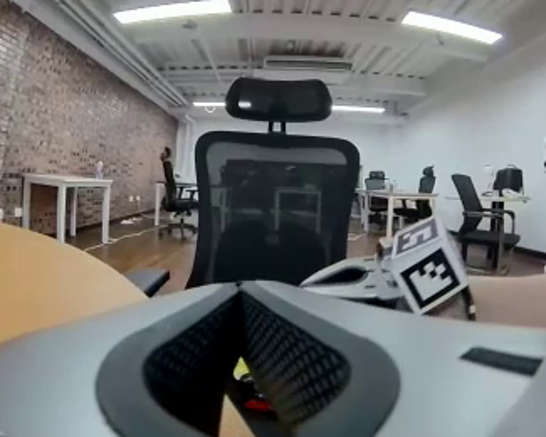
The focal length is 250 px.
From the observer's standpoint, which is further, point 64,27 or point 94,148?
point 94,148

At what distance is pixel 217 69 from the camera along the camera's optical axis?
12.940 ft

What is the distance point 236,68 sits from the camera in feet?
13.10

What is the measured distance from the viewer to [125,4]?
2.06 metres

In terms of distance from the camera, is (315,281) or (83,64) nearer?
(315,281)

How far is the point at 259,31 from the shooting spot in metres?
2.59

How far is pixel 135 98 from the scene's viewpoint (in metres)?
3.61

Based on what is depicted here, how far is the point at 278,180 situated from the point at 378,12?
10.445 feet

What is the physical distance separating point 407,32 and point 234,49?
2.62 metres

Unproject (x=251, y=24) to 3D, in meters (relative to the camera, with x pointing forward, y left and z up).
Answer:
(2.519, 0.205, 2.354)

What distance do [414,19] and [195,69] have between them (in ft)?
12.24

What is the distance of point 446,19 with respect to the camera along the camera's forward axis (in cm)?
171.5

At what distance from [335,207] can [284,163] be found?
202 millimetres

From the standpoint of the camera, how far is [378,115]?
16.084 ft

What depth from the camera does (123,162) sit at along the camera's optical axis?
3.57m

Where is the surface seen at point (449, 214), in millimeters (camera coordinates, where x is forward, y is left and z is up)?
(3951, -2927, -49)

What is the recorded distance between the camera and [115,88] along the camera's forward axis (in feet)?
9.74

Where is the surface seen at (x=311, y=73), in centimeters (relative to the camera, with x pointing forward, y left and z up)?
(384.5, -72.1, 241.2)

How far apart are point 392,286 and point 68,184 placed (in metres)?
2.49

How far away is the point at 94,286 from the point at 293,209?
1.935 ft

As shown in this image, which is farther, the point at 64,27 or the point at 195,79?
the point at 195,79

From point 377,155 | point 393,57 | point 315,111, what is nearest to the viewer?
point 315,111

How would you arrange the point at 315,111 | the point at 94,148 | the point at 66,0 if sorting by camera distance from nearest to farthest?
the point at 315,111, the point at 66,0, the point at 94,148
